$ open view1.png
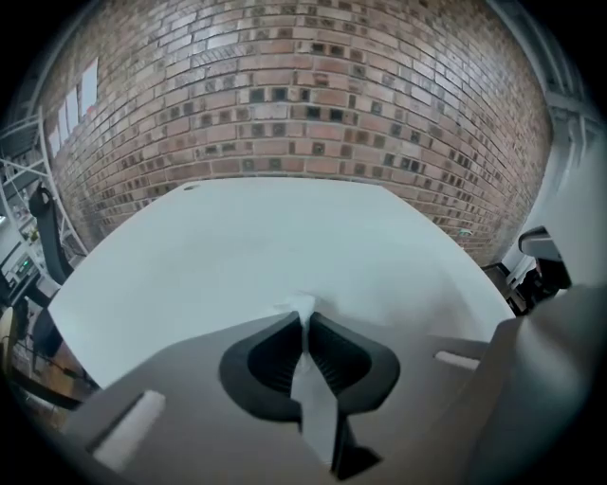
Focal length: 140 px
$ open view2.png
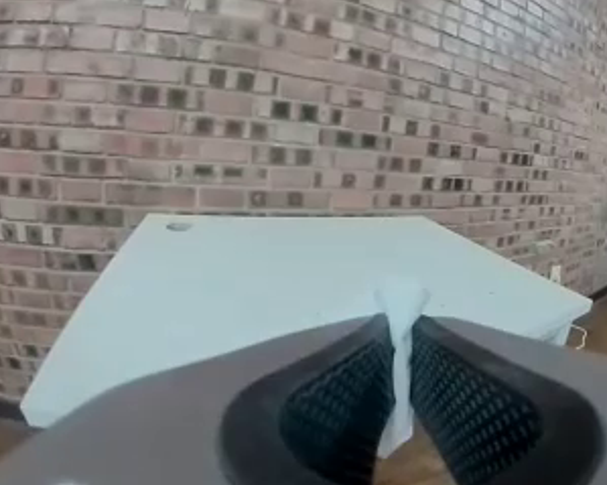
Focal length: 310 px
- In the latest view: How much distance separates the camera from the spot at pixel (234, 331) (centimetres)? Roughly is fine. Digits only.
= 40
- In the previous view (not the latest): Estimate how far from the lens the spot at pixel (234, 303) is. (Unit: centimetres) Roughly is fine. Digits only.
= 12
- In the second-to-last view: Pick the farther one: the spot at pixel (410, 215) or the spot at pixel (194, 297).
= spot at pixel (410, 215)
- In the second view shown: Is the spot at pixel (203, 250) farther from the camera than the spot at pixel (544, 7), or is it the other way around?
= spot at pixel (544, 7)
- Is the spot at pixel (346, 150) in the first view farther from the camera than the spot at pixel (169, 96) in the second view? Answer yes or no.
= No.
